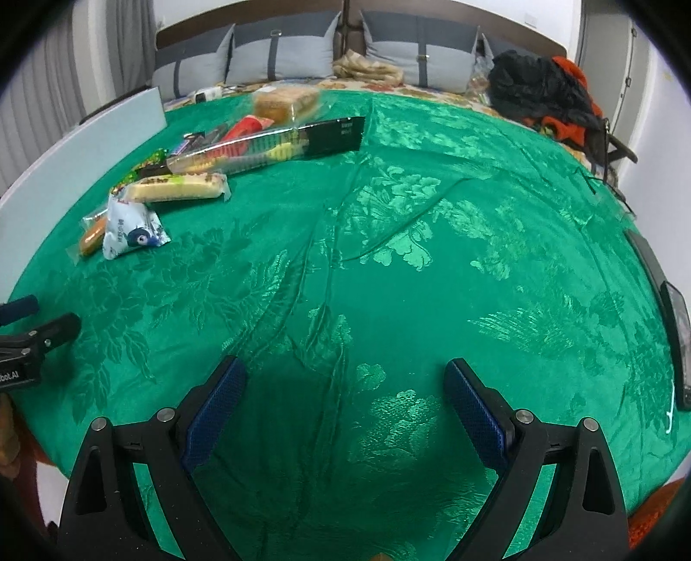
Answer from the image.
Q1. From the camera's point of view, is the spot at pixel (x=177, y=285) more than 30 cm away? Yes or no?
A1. no

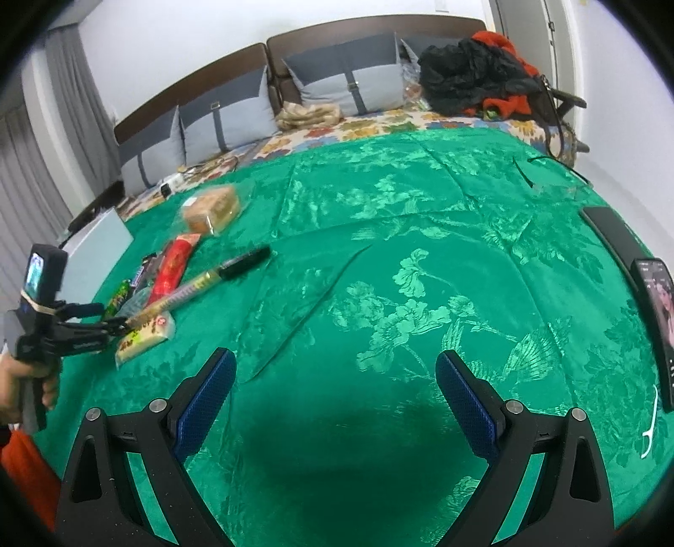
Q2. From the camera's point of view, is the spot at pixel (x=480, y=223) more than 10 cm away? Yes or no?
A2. yes

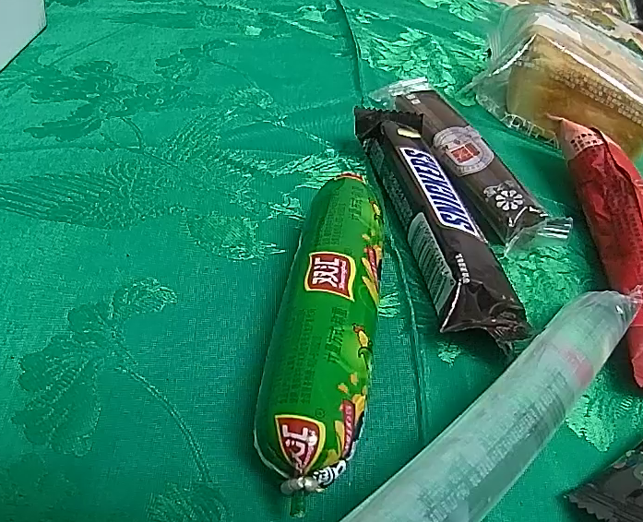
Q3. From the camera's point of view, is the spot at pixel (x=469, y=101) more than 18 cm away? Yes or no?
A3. yes

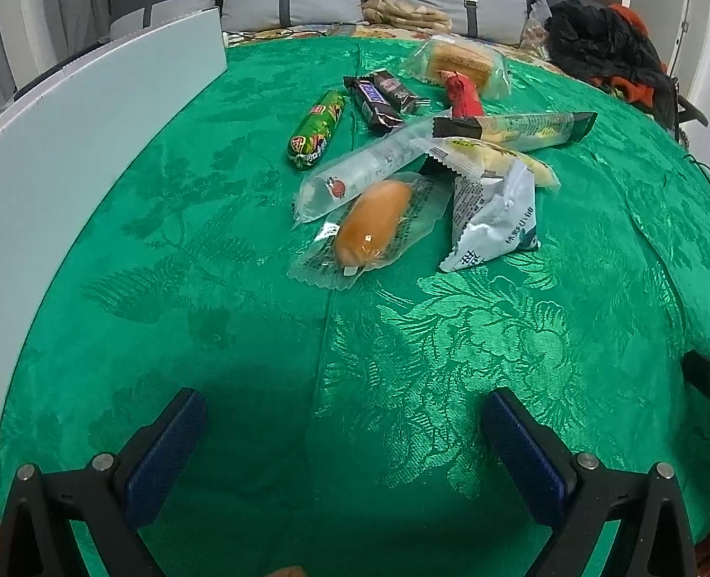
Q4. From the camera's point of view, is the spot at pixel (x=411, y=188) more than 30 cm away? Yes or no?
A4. no

